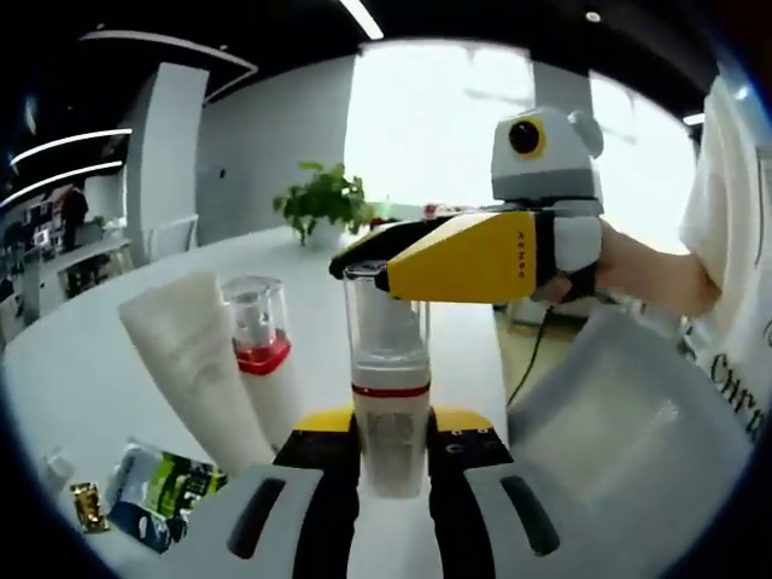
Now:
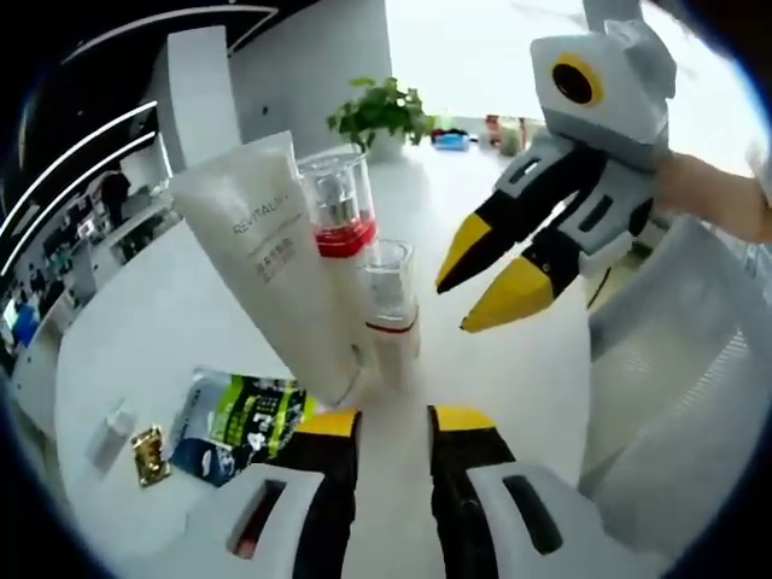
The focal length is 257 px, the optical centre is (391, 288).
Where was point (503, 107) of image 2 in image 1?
[443, 198]
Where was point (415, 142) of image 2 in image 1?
[353, 232]
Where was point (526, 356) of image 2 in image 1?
hidden
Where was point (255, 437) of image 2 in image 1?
[186, 512]
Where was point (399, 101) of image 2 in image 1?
[343, 191]
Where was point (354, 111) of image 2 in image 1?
[299, 195]
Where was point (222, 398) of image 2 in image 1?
[155, 472]
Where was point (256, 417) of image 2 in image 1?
[186, 495]
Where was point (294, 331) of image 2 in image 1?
[218, 436]
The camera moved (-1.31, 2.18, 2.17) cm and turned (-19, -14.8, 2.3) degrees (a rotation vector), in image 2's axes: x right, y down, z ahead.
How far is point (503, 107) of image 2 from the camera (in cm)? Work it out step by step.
Match in image 1: (443, 198)
Lens distortion: too large to triangulate
Estimated depth ≈ 159.5 cm
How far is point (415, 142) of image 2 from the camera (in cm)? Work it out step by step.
Match in image 1: (353, 232)
Lens distortion: too large to triangulate
Estimated depth ≈ 87.7 cm
